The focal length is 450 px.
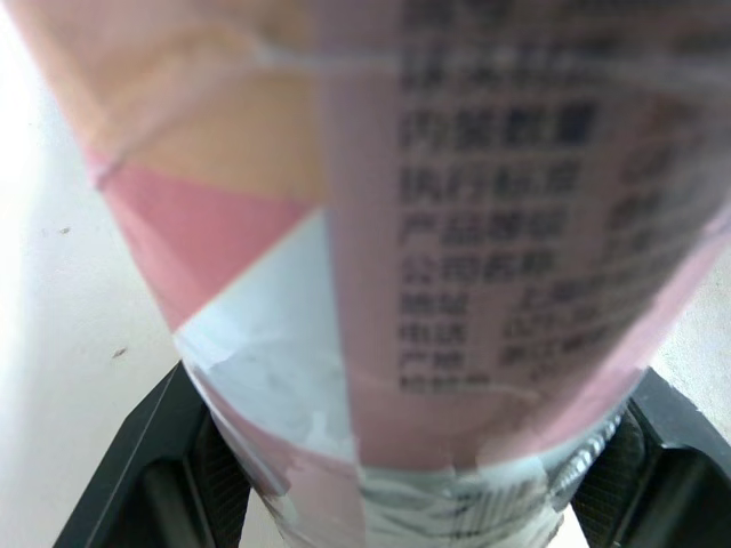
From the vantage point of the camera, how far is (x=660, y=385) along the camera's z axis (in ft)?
0.222

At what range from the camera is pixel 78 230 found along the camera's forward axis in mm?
139

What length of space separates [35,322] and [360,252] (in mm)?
131

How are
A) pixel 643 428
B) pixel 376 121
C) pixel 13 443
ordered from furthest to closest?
pixel 13 443
pixel 643 428
pixel 376 121

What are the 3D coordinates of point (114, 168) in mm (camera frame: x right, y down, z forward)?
(-30, -13, 53)

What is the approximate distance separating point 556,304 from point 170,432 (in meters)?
0.054

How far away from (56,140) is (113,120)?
0.127m

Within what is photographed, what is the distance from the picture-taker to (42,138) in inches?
5.97

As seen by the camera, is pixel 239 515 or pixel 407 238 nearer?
pixel 407 238

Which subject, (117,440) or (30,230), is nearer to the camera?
(117,440)

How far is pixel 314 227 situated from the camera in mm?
45

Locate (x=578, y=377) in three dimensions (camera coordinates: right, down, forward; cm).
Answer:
(2.6, 1.3, 5.5)

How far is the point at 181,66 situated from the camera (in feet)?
0.150

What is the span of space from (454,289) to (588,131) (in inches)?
0.77

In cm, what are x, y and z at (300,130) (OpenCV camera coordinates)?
(-0.6, -1.3, 4.2)

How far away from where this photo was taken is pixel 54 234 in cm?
14.0

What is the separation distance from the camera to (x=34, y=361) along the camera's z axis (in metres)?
0.127

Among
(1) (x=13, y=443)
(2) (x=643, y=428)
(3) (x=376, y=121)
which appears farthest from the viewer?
(1) (x=13, y=443)

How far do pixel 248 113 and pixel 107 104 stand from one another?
2.2 centimetres

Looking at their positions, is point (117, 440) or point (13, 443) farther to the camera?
point (13, 443)

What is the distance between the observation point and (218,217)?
4.8 centimetres

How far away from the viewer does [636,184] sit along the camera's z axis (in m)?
0.045

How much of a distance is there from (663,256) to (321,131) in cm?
4.3
